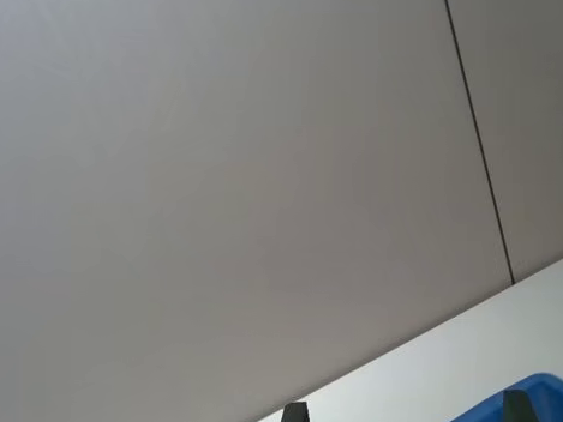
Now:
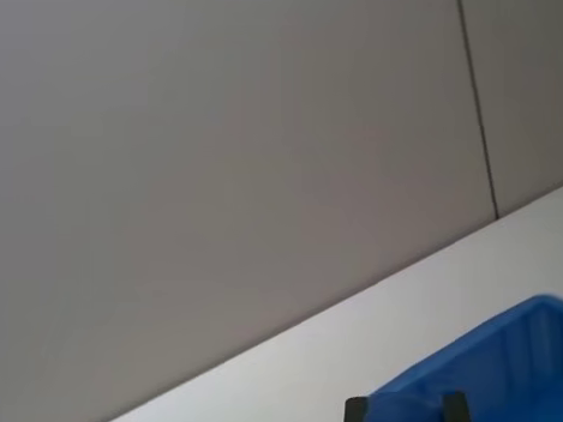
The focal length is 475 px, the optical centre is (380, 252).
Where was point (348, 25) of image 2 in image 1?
[358, 110]
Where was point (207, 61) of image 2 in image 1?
[227, 150]
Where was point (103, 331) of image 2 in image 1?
[127, 400]
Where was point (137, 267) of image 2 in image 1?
[159, 340]
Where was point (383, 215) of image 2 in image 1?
[396, 283]
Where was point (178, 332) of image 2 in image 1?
[196, 401]
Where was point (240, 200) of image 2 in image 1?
[257, 274]
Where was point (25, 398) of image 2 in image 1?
out of view
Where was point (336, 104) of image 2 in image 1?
[348, 182]
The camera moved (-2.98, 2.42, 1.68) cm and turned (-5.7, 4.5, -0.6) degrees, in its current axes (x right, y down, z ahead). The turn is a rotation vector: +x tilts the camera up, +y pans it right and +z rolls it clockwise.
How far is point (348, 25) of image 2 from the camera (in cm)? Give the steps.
In image 1: (358, 110)
Lens distortion: small
Without the rotation = (358, 110) rotated by (5.7, -4.5, 0.6) degrees = (321, 55)
Shift in y = 55 - 25 = 30 px
Pixels from centre = 55 - 252 = -197 px
Depth = (focal length * move down - pixels from centre * move ahead) / shift = (475 * 2.42 - (-197) * 1.68) / 30 = (1149.5 - (-330.96)) / 30 = 1480.46 / 30 = 49.3 cm
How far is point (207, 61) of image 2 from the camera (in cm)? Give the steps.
In image 1: (227, 150)
Lens distortion: small
Without the rotation = (227, 150) rotated by (5.7, -4.5, 0.6) degrees = (181, 94)
Shift in y = 94 - 61 = 33 px
Pixels from centre = 94 - 252 = -158 px
Depth = (focal length * move down - pixels from centre * move ahead) / shift = (475 * 2.42 - (-158) * 1.68) / 33 = (1149.5 - (-265.44)) / 33 = 1414.94 / 33 = 42.9 cm
